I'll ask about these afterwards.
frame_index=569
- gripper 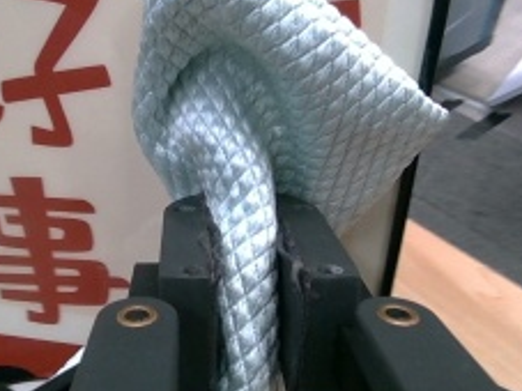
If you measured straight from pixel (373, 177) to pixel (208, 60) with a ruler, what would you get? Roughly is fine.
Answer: 4 centimetres
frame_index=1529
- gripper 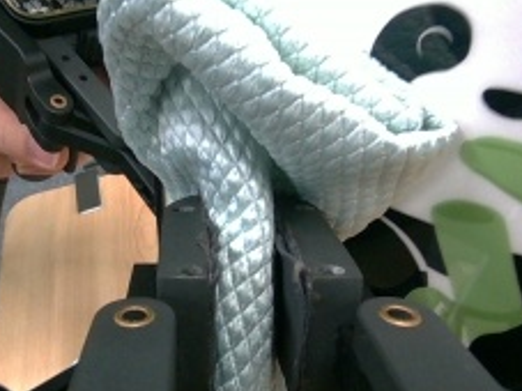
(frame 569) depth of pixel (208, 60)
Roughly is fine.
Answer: 9 centimetres
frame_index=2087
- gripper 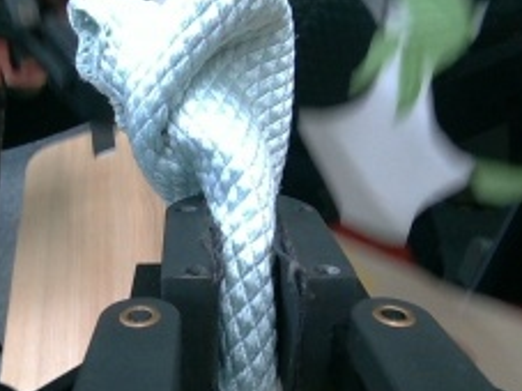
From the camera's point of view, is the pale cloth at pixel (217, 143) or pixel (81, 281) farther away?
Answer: Pixel (81, 281)
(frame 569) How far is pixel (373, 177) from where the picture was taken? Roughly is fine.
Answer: 10 centimetres
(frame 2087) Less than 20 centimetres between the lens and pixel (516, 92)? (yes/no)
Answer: Yes
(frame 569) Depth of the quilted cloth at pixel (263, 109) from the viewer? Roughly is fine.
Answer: 9 centimetres
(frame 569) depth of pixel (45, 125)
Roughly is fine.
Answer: 11 centimetres
